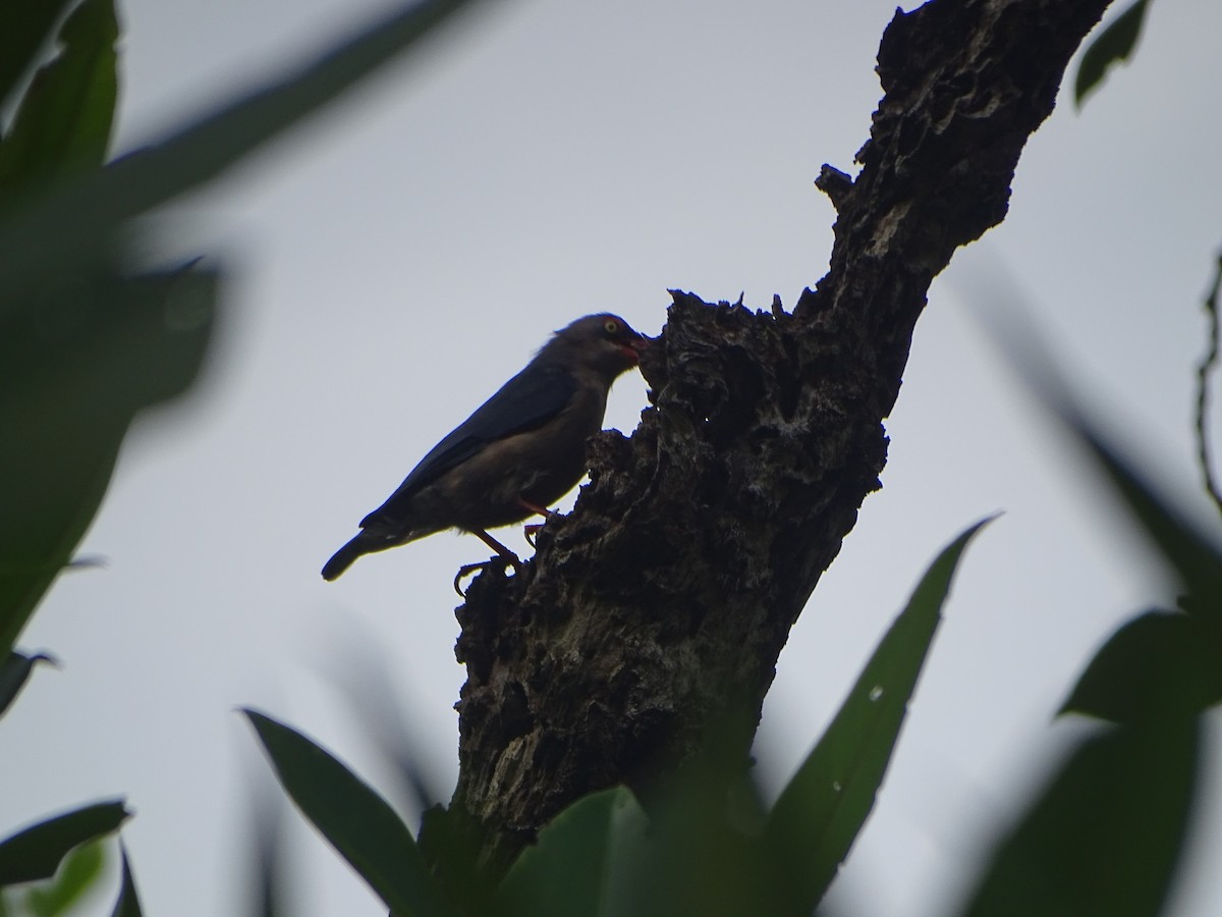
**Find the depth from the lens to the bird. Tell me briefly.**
Roughly 0.563 m from the viewpoint.

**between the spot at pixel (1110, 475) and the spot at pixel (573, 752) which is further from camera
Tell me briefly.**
The spot at pixel (573, 752) lies farther out.

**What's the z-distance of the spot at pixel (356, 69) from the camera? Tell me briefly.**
0.232 m from the camera.

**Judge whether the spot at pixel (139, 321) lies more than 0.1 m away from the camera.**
yes

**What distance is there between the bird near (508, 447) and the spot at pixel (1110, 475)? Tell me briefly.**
0.337 m or so.

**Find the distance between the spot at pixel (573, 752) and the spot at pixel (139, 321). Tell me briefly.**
Somewhere around 0.174 m.

